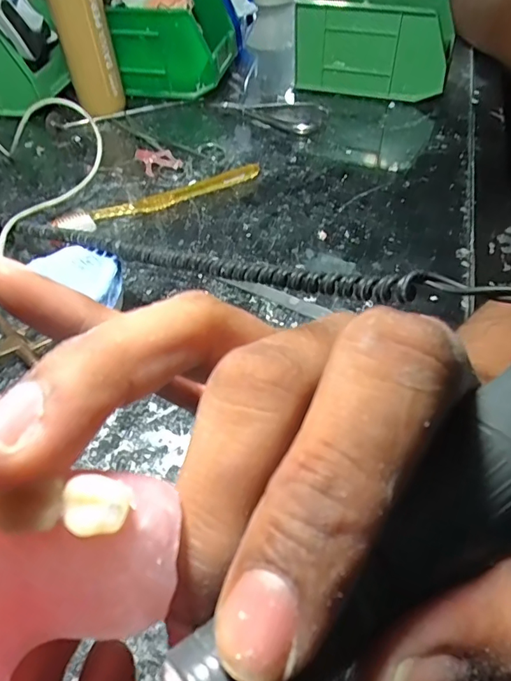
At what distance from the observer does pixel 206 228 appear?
0.397 m

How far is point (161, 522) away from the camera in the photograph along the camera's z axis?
0.234 feet

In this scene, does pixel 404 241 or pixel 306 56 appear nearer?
pixel 404 241

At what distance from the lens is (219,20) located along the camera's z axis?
1.835 feet

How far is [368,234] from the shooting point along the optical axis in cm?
38.3

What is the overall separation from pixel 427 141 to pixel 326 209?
0.566 feet

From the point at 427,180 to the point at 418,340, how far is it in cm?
41.2

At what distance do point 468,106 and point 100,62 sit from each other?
0.386 metres

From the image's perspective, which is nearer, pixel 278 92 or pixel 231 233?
pixel 231 233

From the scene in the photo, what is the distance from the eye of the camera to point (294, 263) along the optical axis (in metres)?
0.367

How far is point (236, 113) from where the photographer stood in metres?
0.528

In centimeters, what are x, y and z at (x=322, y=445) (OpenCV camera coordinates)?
(0.9, 1.5, 6.6)

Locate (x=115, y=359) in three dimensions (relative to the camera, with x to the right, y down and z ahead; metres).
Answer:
(-0.023, 0.003, 0.080)

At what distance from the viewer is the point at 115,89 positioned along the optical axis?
51.9 cm

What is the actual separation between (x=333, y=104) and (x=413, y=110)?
0.287 feet

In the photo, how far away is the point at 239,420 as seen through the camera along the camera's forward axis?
0.079 metres

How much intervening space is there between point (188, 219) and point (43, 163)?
17.8cm

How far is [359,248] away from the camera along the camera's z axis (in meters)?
0.374

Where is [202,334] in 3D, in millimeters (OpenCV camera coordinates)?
(-11, -1, 98)

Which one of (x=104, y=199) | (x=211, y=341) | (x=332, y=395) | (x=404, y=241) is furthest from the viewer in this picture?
(x=104, y=199)

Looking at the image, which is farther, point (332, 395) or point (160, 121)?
point (160, 121)

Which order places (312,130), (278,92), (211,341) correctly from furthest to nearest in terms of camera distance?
(278,92)
(312,130)
(211,341)

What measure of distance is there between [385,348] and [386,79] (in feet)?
1.831
